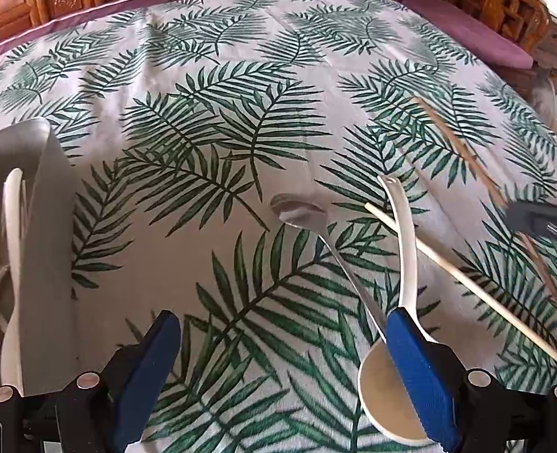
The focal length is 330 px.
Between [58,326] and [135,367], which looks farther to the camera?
[58,326]

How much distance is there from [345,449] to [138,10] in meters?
0.610

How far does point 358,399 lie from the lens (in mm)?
143

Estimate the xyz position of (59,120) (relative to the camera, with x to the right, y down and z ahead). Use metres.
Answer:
(-0.214, -0.103, 0.253)

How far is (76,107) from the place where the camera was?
0.260 metres

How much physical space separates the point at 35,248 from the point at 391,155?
9.75 inches

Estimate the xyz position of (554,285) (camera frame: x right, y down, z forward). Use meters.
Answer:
(0.216, 0.046, 0.184)

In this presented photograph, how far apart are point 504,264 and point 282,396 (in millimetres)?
177

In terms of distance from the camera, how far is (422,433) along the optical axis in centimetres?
11.0

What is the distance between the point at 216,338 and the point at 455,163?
231 millimetres

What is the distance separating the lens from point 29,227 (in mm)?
125

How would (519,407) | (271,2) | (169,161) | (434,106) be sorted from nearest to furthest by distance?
(519,407) < (169,161) < (434,106) < (271,2)

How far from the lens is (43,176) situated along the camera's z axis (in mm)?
148

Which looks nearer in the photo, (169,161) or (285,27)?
(169,161)

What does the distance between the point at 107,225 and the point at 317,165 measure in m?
0.151

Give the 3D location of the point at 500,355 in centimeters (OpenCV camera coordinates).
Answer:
(13.7, 7.9, 15.5)

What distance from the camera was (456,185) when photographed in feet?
0.759

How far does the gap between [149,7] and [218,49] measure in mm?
246

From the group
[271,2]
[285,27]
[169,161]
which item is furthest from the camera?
[271,2]

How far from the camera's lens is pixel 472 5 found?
38.69 inches

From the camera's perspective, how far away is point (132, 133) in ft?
0.787

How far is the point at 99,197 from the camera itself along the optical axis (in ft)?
0.668

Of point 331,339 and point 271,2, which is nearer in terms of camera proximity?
point 331,339
